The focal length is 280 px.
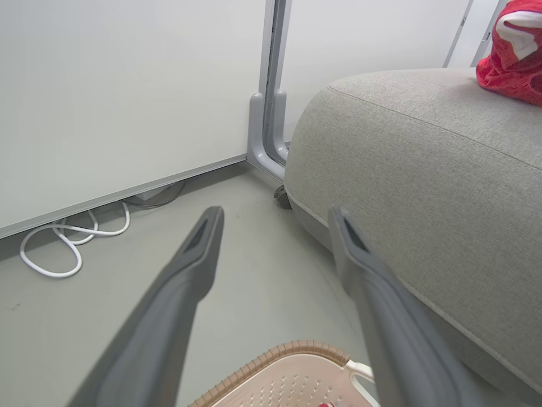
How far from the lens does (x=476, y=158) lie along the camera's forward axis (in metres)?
0.29

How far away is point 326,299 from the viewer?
1.651ft

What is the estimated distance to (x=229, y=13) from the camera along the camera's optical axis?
0.52m

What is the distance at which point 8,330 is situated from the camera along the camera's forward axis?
0.41 meters

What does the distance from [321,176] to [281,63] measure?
0.37 m

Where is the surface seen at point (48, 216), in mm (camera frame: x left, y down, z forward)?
(400, 23, 502)

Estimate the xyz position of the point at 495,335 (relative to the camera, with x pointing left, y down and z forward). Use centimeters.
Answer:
(-26.2, 15.5, 30.4)

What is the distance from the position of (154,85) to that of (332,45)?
502 mm

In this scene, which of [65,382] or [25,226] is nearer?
[65,382]

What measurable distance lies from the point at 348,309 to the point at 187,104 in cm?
50.4

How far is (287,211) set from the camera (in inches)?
27.14

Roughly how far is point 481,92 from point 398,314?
44.7cm

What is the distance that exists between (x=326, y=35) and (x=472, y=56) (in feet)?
3.16

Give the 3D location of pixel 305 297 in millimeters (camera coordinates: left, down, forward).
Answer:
(-63, 171, 502)

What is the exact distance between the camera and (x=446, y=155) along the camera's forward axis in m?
0.30

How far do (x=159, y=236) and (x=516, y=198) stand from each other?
0.59 m

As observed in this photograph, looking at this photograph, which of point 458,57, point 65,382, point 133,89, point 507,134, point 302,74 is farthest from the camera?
point 458,57

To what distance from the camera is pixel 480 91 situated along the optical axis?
1.206 feet

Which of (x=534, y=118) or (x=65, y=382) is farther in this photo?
(x=65, y=382)

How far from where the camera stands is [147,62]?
472 mm

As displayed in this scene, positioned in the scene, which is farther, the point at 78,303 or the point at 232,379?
the point at 78,303

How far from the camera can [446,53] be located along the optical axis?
1247 millimetres

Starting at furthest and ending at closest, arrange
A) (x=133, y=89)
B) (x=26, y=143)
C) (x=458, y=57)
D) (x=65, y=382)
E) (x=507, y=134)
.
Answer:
(x=458, y=57), (x=133, y=89), (x=26, y=143), (x=65, y=382), (x=507, y=134)
